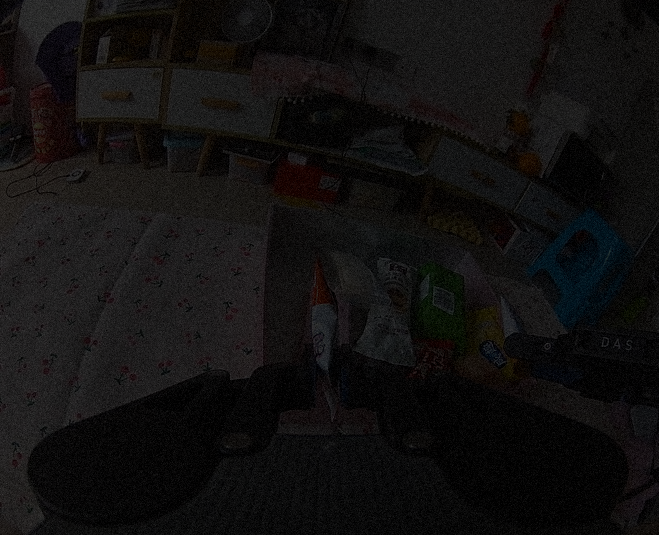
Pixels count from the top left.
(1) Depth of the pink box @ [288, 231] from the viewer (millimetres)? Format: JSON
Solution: {"estimate_mm": 307}
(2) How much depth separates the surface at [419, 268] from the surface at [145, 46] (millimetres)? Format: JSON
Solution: {"estimate_mm": 371}
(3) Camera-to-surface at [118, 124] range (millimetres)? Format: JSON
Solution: {"estimate_mm": 833}
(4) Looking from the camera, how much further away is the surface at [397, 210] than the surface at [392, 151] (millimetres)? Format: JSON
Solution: {"estimate_mm": 237}
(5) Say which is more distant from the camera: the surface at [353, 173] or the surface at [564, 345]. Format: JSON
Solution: {"estimate": "surface at [353, 173]"}
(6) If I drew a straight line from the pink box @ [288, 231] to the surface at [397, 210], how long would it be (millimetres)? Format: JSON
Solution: {"estimate_mm": 961}
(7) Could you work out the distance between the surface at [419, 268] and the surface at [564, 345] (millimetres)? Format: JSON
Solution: {"estimate_mm": 203}
